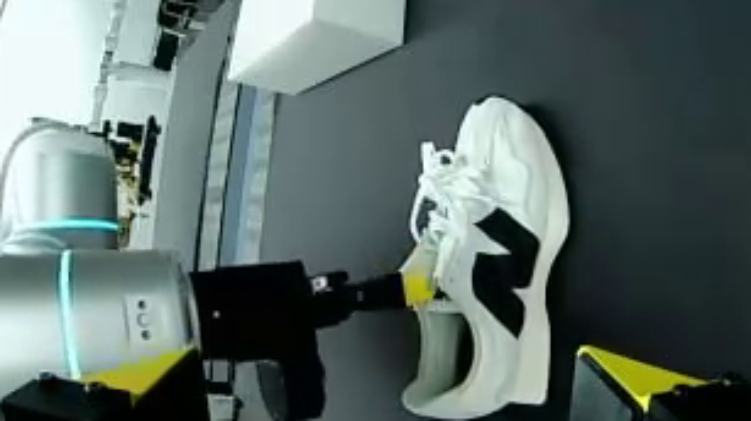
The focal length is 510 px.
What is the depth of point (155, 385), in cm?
8.1
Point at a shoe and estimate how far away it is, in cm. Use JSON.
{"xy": [488, 221], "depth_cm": 41.3}
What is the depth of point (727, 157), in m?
0.313
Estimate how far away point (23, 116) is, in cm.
362.7
